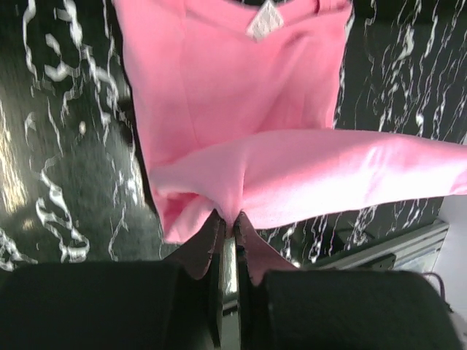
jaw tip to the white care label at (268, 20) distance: 23 centimetres
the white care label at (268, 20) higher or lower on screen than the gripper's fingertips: higher
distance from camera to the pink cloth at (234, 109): 30 centimetres
